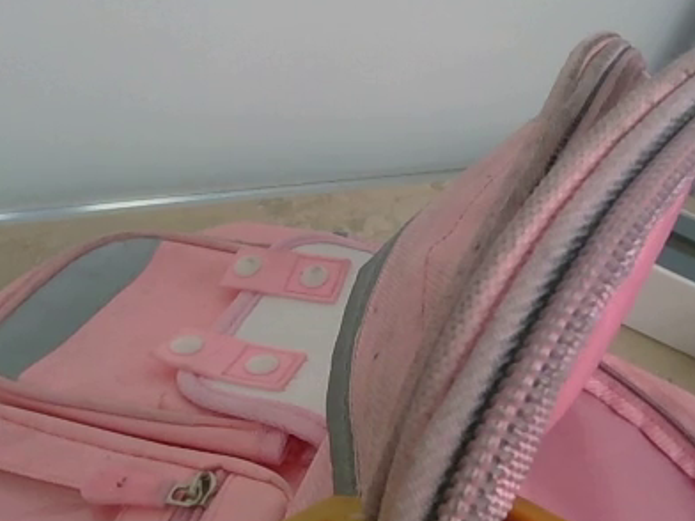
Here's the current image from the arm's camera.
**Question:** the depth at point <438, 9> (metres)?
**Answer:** It's about 0.605 metres away.

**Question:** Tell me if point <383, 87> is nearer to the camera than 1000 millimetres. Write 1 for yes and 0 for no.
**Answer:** 1

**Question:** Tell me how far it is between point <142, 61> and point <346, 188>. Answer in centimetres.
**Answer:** 18.5 centimetres

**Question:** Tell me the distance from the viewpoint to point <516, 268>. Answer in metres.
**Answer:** Roughly 0.072 metres from the viewpoint.

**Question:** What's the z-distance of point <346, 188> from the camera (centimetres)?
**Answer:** About 58.7 centimetres.

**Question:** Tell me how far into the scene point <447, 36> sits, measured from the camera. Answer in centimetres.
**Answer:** About 63.0 centimetres from the camera.

